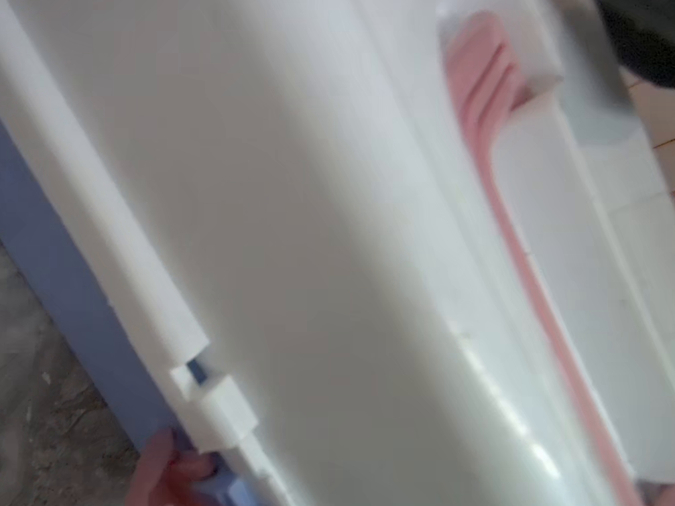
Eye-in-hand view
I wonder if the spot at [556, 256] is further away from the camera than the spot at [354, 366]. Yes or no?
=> yes
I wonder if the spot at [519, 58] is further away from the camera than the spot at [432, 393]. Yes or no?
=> yes
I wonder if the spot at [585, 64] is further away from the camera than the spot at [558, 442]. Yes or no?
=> yes
